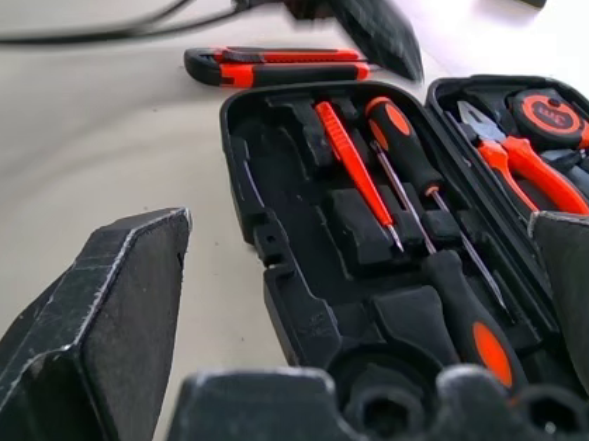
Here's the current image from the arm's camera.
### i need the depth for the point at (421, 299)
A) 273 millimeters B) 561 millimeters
A

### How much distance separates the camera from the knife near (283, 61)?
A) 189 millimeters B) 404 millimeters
B

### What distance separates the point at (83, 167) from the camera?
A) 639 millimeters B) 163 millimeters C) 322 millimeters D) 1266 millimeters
C

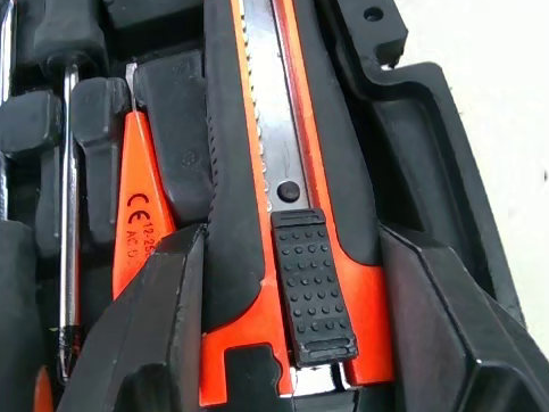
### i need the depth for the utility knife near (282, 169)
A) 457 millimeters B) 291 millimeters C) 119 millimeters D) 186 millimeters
C

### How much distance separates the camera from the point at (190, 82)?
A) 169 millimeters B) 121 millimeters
B

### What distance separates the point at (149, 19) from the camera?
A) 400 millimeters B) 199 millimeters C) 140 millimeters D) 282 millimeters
C

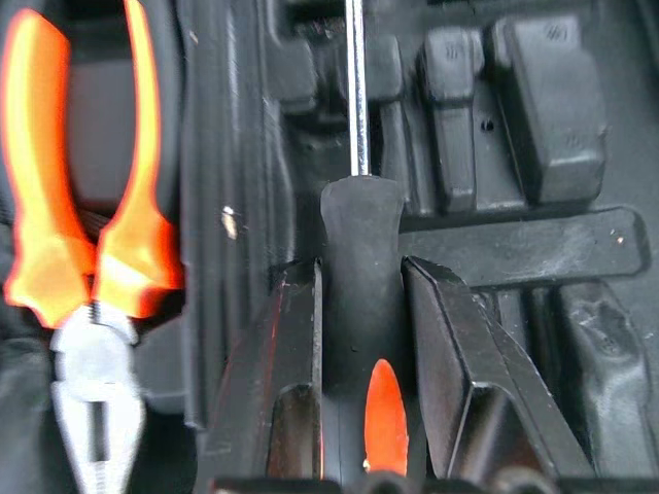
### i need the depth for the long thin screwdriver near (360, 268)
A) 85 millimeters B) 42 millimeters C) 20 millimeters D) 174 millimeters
A

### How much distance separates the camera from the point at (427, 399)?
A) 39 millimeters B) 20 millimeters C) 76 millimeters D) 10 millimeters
C

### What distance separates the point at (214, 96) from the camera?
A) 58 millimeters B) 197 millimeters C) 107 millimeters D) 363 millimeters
C

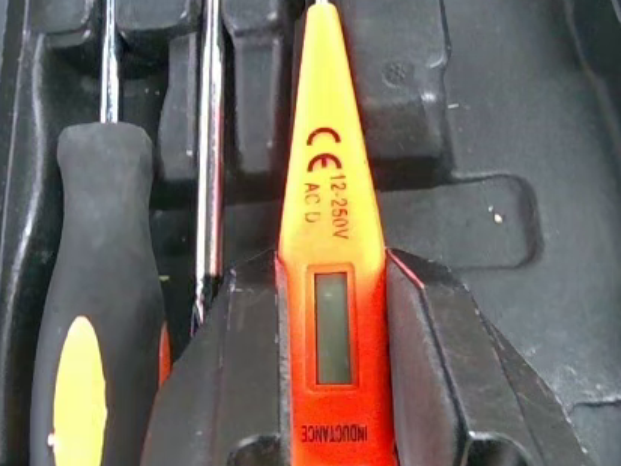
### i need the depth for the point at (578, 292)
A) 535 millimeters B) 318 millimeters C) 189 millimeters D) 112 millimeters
D

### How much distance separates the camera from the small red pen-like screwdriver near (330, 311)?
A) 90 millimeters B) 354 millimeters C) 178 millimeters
A

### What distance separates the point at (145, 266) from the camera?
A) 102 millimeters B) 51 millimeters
A

